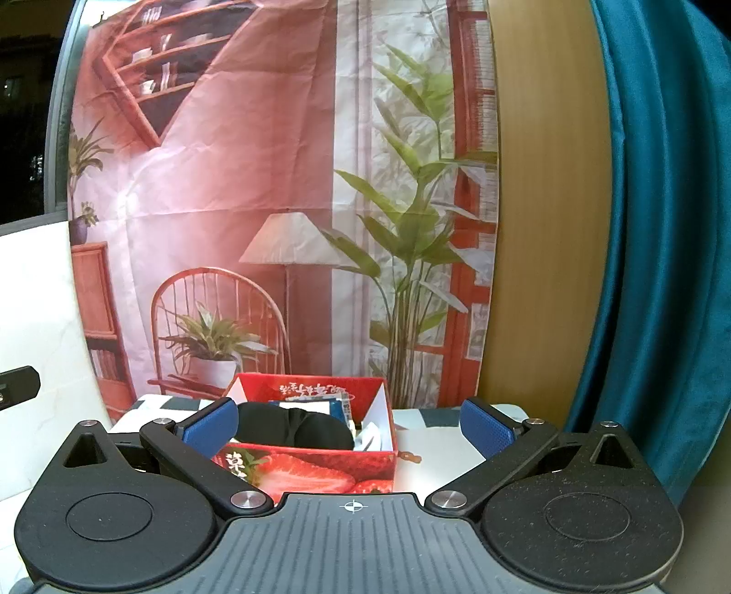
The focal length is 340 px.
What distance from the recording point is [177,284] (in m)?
0.84

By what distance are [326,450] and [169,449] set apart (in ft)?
1.41

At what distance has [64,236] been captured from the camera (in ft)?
2.92

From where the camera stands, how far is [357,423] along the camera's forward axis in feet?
2.32

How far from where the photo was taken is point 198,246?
0.81 meters

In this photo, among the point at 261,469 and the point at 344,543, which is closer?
the point at 344,543

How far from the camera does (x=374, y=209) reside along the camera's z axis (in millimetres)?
773

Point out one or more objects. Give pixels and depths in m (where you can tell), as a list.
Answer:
- counter (439, 462): 0.615 m
- red strawberry-printed box (320, 471): 0.480 m
- black padded sleep mask (297, 427): 0.577 m
- teal curtain (663, 229)

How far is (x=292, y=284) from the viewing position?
83.4cm

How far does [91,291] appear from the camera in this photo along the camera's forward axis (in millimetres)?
862

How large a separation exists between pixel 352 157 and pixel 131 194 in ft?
2.03

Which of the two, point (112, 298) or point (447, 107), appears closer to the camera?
point (447, 107)

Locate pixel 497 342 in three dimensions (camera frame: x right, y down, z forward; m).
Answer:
(0.394, 0.067, 0.847)

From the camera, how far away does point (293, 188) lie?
76.3 centimetres

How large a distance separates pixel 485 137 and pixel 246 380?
0.80 meters

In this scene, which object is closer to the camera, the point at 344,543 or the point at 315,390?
the point at 344,543

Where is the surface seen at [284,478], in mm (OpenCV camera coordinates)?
(-100, 252, 487)

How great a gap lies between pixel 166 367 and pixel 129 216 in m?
0.46
